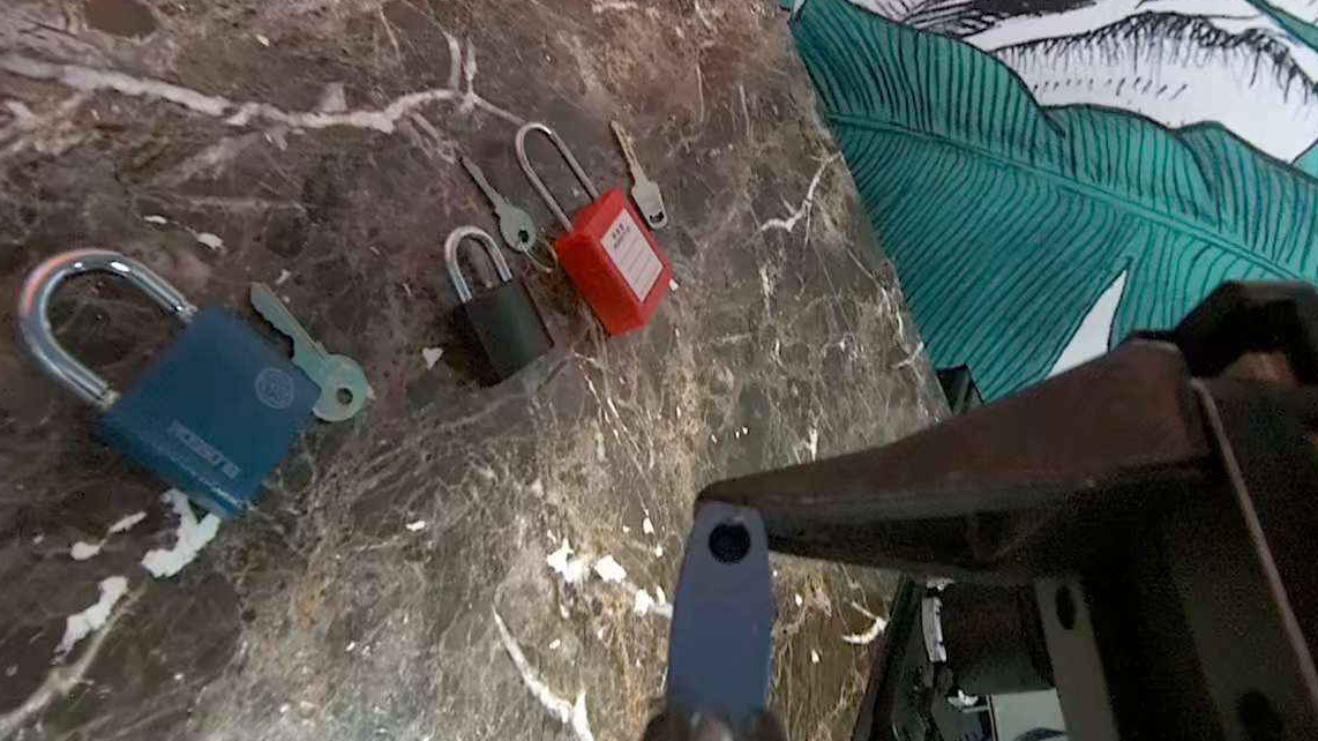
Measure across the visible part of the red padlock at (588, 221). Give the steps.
Physical size ≈ 3.8 cm
Endpoints: (552, 244), (628, 197)
Apparent size = sqrt((628 - 552)^2 + (244 - 197)^2) = 89 px
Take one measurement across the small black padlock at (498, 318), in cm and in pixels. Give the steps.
Physical size ≈ 5.3 cm
Endpoints: (450, 233), (526, 366)
Apparent size = sqrt((526 - 450)^2 + (366 - 233)^2) = 153 px
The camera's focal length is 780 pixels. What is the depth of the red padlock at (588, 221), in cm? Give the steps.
Distance from the camera = focal length * physical size / apparent size = 780 * 3.8 / 89 = 33.3 cm
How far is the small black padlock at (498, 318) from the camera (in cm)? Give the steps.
Distance from the camera = focal length * physical size / apparent size = 780 * 5.3 / 153 = 27.0 cm
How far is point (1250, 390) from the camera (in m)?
0.12
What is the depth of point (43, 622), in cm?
15.6
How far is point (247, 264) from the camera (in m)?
0.21
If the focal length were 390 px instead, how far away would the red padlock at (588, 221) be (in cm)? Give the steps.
Distance from the camera = focal length * physical size / apparent size = 390 * 3.8 / 89 = 16.7 cm
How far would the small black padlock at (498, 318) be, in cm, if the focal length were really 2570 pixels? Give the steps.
Distance from the camera = focal length * physical size / apparent size = 2570 * 5.3 / 153 = 89.0 cm
